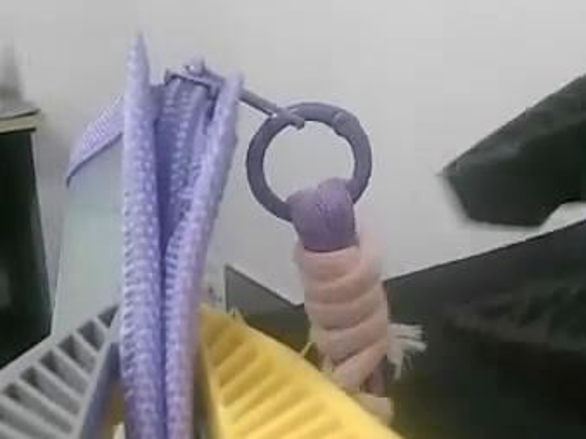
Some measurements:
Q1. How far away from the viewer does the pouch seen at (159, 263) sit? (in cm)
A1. 11cm.

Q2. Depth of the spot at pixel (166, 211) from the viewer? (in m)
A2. Somewhere near 0.12m.

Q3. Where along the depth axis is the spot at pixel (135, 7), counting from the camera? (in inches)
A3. Approximately 57in.

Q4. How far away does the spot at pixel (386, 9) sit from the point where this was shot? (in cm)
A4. It's 95cm away.

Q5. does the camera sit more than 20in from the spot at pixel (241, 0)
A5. yes

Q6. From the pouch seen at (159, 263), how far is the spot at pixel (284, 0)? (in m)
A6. 1.04m

